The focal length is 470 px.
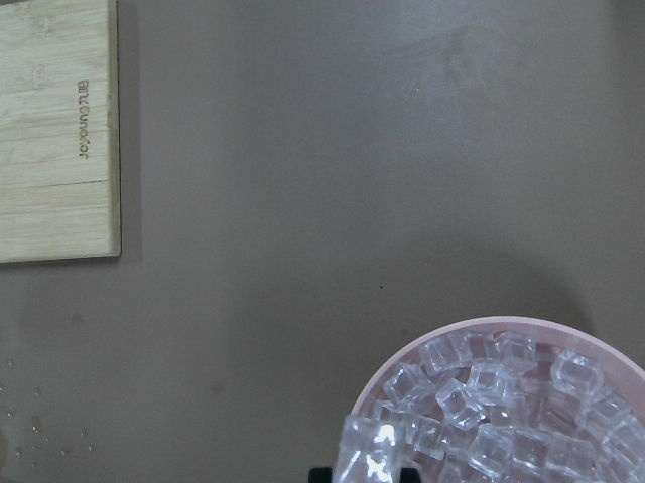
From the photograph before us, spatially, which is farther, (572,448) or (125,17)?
(125,17)

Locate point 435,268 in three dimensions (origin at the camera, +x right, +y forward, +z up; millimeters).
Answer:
(89, 370, -22)

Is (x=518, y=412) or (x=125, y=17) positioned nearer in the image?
(x=518, y=412)

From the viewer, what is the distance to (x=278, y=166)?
396mm

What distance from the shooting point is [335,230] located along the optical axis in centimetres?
38.5

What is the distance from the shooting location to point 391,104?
384 mm

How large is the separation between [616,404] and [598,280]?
99 mm

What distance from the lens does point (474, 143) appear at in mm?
371

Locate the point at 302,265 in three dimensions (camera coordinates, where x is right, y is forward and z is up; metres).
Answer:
(-0.017, 0.388, -0.021)

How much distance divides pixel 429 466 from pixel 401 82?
293 millimetres

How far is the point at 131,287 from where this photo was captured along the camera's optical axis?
1.351 feet

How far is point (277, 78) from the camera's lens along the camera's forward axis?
40.1 centimetres

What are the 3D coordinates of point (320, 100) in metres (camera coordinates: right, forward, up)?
(-0.002, 0.394, 0.119)

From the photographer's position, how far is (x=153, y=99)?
16.51 inches

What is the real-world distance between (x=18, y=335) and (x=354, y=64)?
1.273 ft

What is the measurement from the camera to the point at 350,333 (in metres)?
0.38

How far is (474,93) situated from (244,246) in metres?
0.23

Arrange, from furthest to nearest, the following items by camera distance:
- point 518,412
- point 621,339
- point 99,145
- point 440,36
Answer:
point 99,145 > point 440,36 > point 621,339 > point 518,412

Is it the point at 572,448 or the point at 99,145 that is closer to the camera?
the point at 572,448

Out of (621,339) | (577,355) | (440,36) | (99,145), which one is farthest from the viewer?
(99,145)

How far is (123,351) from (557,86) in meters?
0.42

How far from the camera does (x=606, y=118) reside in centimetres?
35.6

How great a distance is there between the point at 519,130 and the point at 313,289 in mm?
207
